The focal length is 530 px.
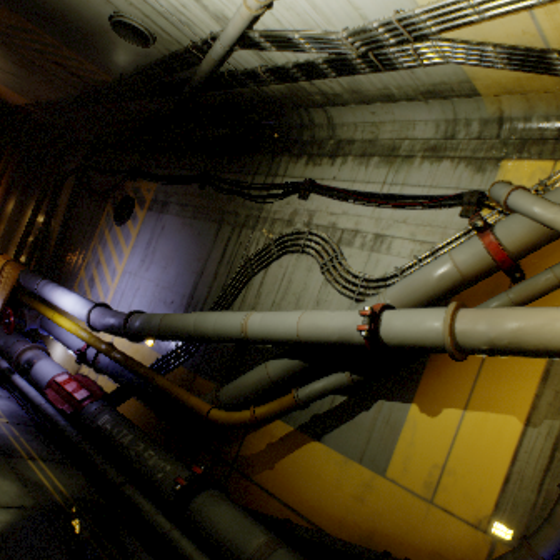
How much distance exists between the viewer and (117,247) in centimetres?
1319

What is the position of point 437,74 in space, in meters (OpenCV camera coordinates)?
(2.02, -2.71, 7.40)

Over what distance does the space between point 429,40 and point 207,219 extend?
5.83 m

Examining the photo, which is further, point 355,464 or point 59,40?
point 59,40

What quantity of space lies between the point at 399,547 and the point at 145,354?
6.38m

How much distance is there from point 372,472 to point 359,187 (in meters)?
4.40

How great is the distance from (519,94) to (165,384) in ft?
21.6

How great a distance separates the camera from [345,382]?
7.24 m

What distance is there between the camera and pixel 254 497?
323 inches

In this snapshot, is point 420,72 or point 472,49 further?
point 420,72

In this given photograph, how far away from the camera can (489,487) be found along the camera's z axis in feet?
20.7

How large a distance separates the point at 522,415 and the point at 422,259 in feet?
7.87

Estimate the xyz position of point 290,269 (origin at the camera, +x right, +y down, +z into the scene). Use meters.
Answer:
(0.13, -0.17, 9.26)

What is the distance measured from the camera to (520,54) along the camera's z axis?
6.30 meters

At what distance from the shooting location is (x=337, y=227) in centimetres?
892

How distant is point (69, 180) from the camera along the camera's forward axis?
1640 centimetres

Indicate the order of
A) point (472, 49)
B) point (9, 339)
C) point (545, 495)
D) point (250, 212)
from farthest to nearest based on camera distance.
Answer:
point (9, 339), point (250, 212), point (472, 49), point (545, 495)

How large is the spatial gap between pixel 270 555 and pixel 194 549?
0.98 meters

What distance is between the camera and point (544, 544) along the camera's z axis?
18.3 ft

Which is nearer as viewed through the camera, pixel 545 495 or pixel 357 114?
pixel 545 495

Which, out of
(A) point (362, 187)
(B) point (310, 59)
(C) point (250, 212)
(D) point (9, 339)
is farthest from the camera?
(D) point (9, 339)

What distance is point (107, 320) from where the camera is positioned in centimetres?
1015

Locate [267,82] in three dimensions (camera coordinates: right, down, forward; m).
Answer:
(-0.26, -3.28, 9.02)
